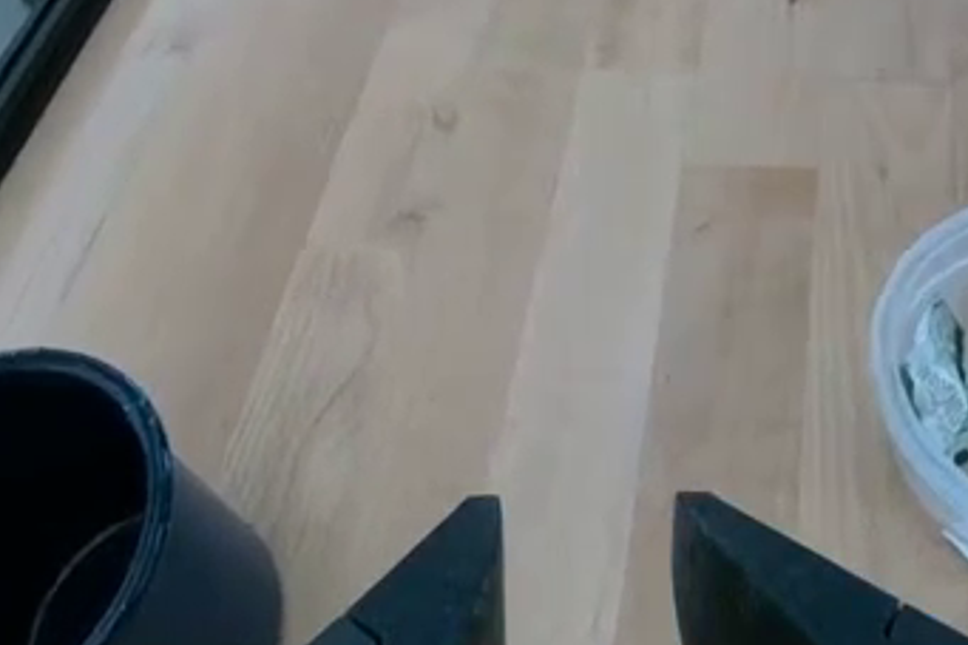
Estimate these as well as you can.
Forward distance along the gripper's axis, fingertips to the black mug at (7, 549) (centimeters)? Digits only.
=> 14.2
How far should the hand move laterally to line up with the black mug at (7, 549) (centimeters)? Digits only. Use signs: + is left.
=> +15.8
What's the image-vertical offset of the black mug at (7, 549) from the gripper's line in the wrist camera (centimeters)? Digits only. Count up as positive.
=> -9.1
